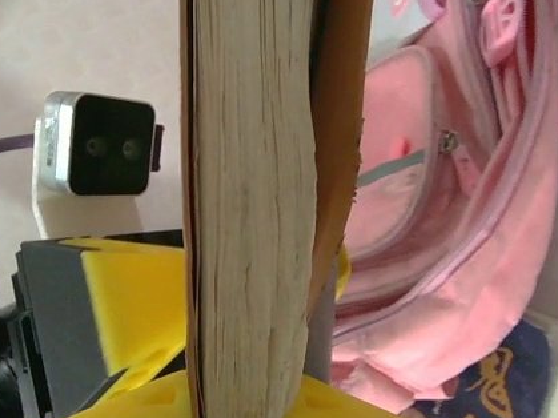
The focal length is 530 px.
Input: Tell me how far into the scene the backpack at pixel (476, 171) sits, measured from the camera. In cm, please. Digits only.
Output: 30.4
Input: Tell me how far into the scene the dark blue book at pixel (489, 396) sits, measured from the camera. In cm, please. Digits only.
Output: 30.9
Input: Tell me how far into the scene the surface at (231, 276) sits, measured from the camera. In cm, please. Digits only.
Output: 7.0
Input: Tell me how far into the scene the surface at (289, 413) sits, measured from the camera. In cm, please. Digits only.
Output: 7.7
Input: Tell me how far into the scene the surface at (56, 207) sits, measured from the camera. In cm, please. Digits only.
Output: 20.9
